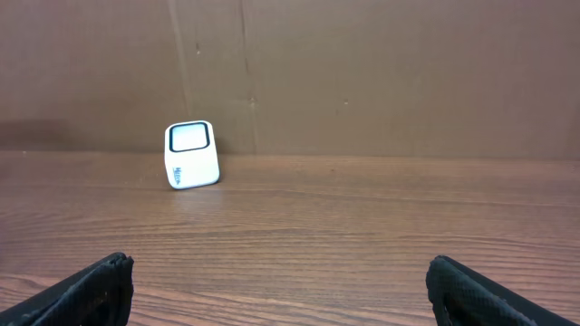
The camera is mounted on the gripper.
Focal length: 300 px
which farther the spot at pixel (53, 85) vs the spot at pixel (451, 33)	the spot at pixel (53, 85)
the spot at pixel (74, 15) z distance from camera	0.61 m
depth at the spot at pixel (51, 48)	0.65 m
